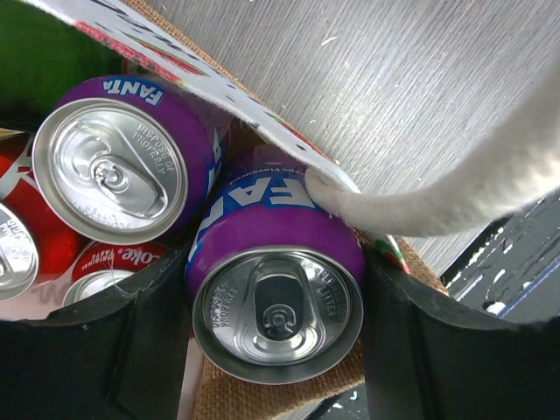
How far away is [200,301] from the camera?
4.21 inches

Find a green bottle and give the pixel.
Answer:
(44,52)

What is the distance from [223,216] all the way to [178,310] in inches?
1.34

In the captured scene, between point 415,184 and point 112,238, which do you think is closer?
point 112,238

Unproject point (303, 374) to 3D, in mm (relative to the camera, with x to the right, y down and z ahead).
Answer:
(8, 57, 119)

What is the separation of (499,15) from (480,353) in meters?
0.227

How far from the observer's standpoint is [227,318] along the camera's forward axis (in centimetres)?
11.0

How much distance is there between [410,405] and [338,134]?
179mm

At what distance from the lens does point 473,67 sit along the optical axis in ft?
0.702

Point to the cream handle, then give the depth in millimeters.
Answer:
[455,192], 65 millimeters

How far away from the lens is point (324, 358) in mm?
118

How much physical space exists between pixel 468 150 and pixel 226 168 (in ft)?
0.569

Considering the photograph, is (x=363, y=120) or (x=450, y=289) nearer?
(x=363, y=120)

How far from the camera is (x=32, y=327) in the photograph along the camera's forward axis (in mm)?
46

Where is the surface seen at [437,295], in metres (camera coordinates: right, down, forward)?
(0.042, 0.022, 0.091)

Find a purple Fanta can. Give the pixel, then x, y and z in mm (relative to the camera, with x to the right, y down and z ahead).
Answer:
(276, 280), at (-1, 20, 102)

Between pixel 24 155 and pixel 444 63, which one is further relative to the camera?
pixel 444 63

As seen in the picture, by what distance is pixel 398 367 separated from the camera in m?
0.087

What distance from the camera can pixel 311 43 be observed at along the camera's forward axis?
0.207 metres

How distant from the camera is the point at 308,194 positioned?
12.2 cm
